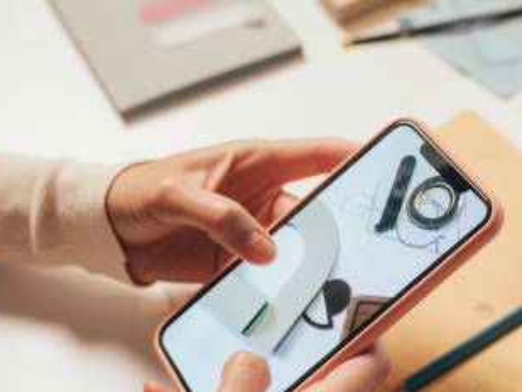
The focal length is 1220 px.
What's the physical length of the smartphone? (in centimetres) 16.1 cm
Planning a pinch grasp on the smartphone: how wide is it? (in centimetres) 6.8 cm
Distance, the green pencil near (x=509, y=321) to the smartphone near (x=335, y=269)? (in centimetres) 8.9 cm
